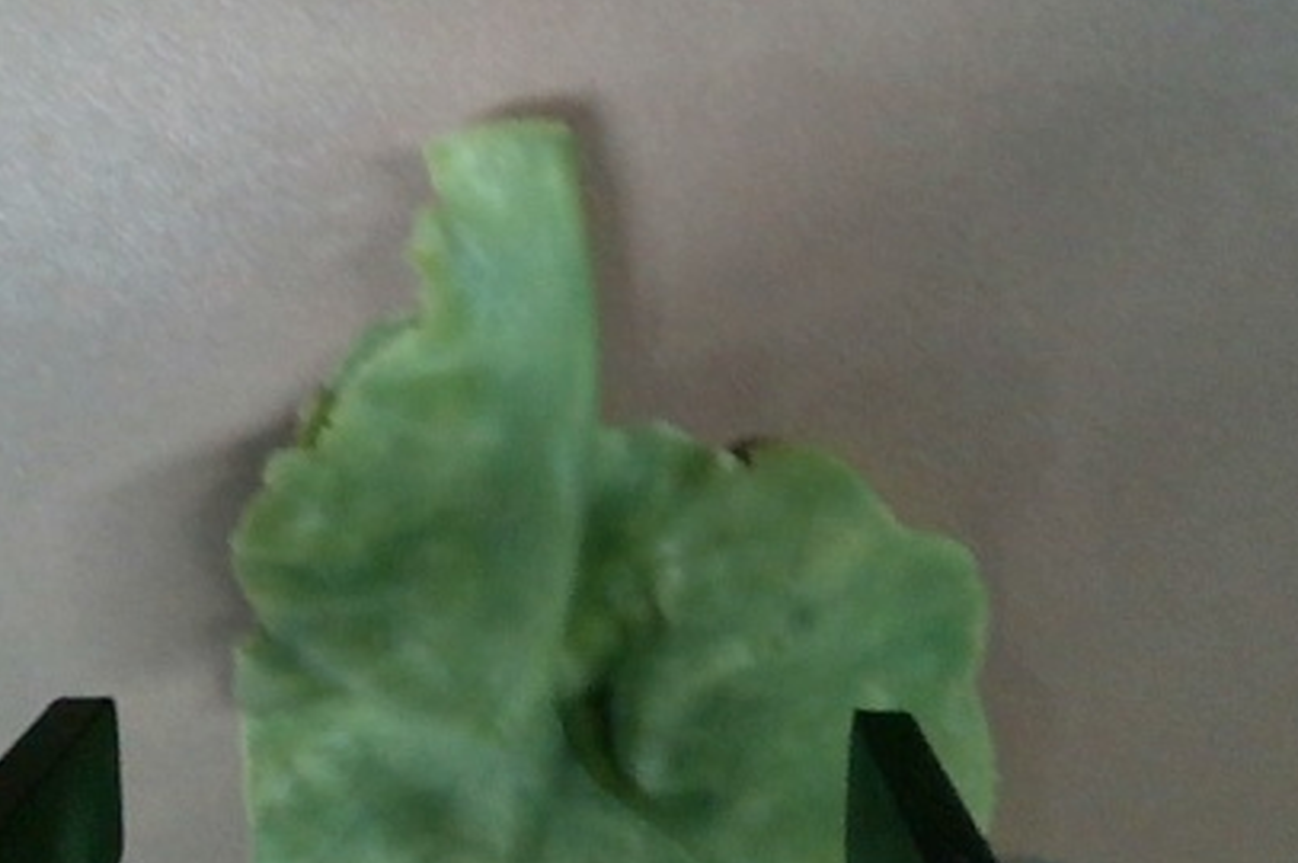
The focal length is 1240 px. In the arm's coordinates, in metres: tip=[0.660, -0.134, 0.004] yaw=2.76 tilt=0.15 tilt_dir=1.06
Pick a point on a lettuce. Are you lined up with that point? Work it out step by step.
Lettuce: at (570, 688)
Where the gripper would land: (485, 769)
Error right in the image: about 0.012 m
Error up in the image: about 0.010 m
Image right, in the arm's axes = (cos(yaw), sin(yaw)) = (cos(2.76), sin(2.76)) = (-0.928, 0.372)
Image up, in the arm's axes = (-sin(yaw), cos(yaw)) = (-0.372, -0.928)
Move = error right * image right + error up * image up = 0.012 * (-0.928, 0.372) + 0.010 * (-0.372, -0.928) = (-0.015, -0.005) m
Goal = tip + move = (0.660, -0.134) + (-0.015, -0.005) = (0.645, -0.139) m
Distance to move = sqrt((-0.015)^2 + (-0.005)^2) = 0.016 m
Lined up (within 0.02 m)? 0.016 < 0.02, so yes
